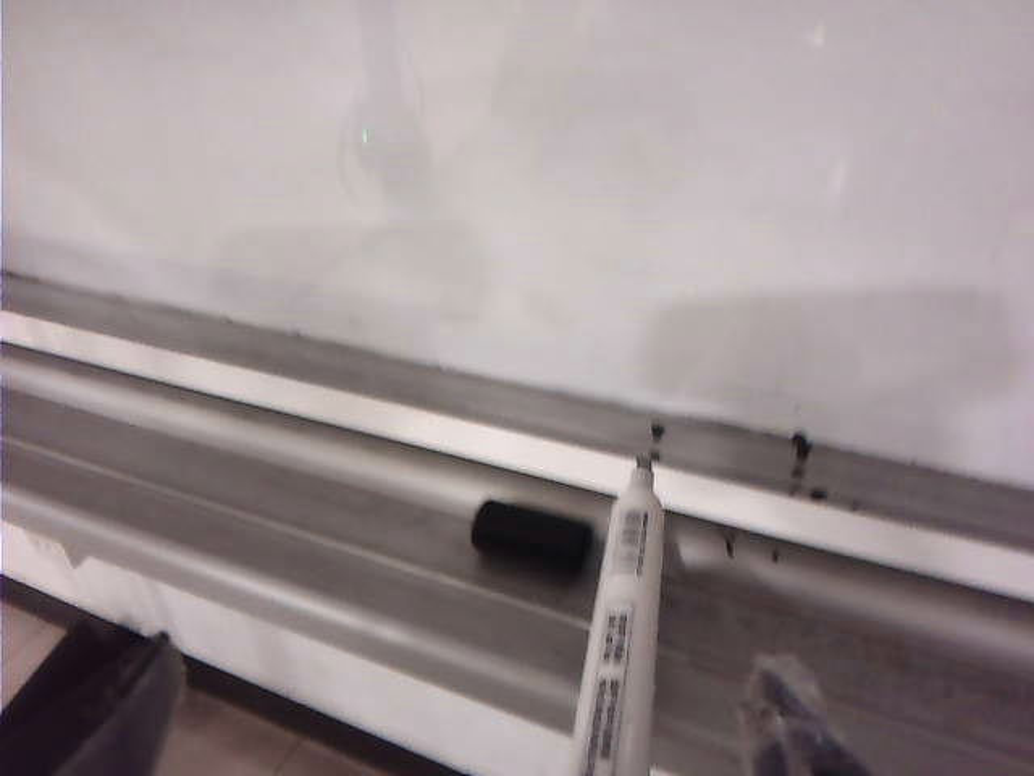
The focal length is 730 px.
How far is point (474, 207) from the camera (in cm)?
18.5
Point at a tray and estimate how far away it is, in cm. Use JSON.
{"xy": [244, 469], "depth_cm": 24.8}
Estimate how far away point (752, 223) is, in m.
0.16
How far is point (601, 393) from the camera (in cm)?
20.4
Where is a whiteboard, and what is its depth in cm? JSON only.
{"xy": [566, 146], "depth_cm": 16.6}
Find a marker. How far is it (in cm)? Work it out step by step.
Position in the image: (622, 632)
Edges: (594, 598), (660, 602)
Apparent size = √((660 − 594)² + (602 − 598)²) = 66 px
Actual size ≈ 1.5 cm
Depth = focal length × actual size / apparent size = 730 × 1.5 / 66 = 16.6 cm
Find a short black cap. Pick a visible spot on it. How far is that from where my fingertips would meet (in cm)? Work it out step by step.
Where the fingertips would meet: pixel (464, 683), depth ≈ 11.1 cm
Short black cap: pixel (532, 531), depth ≈ 20.5 cm
Forward = object depth − fingertip depth = 20.5 − 11.1 = 9.4 cm
Right of the fingertips ≈ 1.1 cm
Down from the fingertips ≈ -0.4 cm
Total distance = √(forward² + right² + down²) = √(9.4² + 1.1² + (-0.4)²) = 9.5 cm
